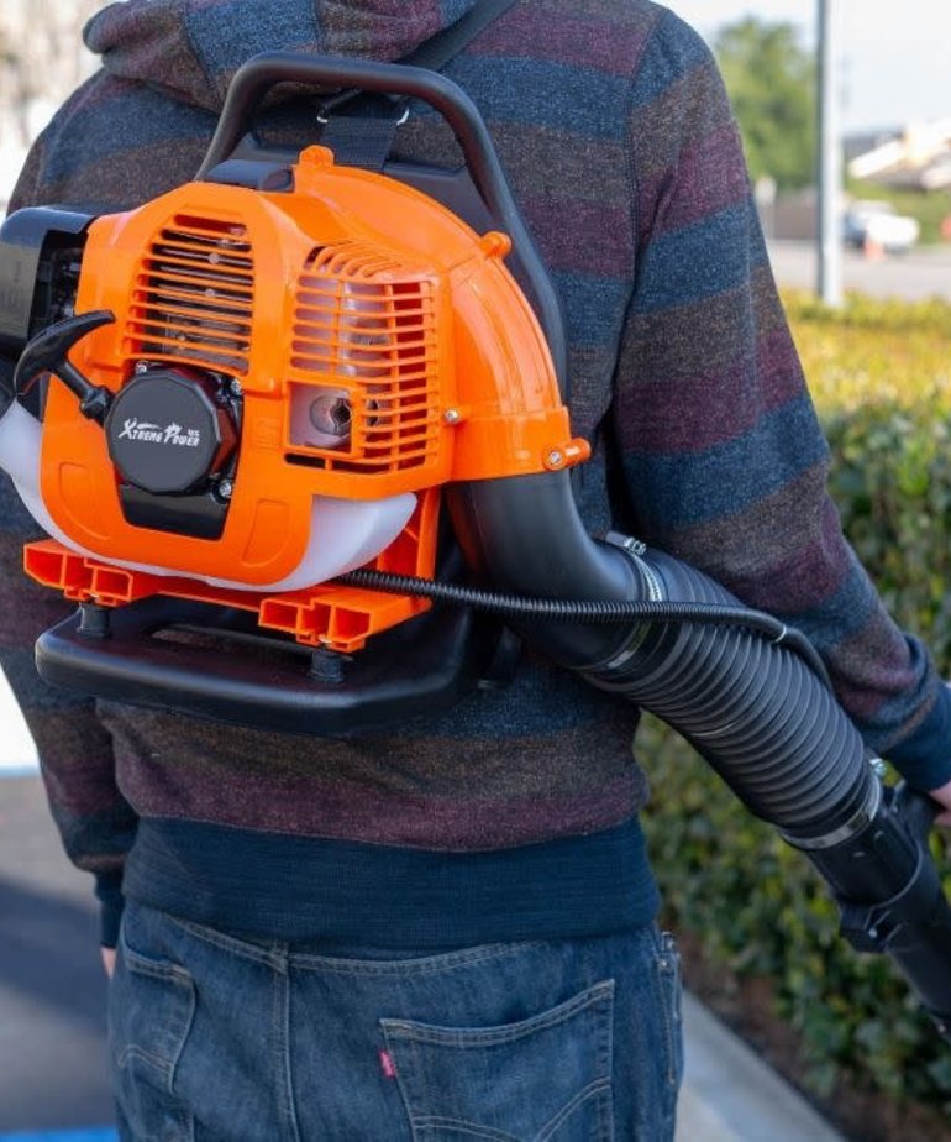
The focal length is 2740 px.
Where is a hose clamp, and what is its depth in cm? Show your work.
Location: (845, 828)
Edge pixels: (797, 848), (882, 795)
Apparent size = √((882 - 797)² + (848 - 795)²) = 100 px
Actual size ≈ 7.4 cm
Distance from the camera = focal length × actual size / apparent size = 2740 × 7.4 / 100 = 202.8 cm
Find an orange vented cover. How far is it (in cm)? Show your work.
Location: (304, 365)
Edge pixels: (47, 404), (536, 330)
Apparent size = √((536 - 47)² + (404 - 330)²) = 495 px
Actual size ≈ 29.9 cm
Distance from the camera = focal length × actual size / apparent size = 2740 × 29.9 / 495 = 165.5 cm
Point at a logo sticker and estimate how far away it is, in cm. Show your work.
Location: (159, 433)
Edge pixels: (122, 428), (200, 439)
Apparent size = √((200 - 122)² + (439 - 428)²) = 79 px
Actual size ≈ 4.7 cm
Distance from the camera = focal length × actual size / apparent size = 2740 × 4.7 / 79 = 163.0 cm
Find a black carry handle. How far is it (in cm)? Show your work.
Location: (408, 89)
Edge pixels: (256, 56), (560, 304)
Apparent size = √((560 - 256)² + (304 - 56)²) = 392 px
Actual size ≈ 24.7 cm
Distance from the camera = focal length × actual size / apparent size = 2740 × 24.7 / 392 = 172.6 cm
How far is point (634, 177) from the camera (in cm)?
183.1
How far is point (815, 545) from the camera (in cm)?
193.0
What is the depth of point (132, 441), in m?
1.64
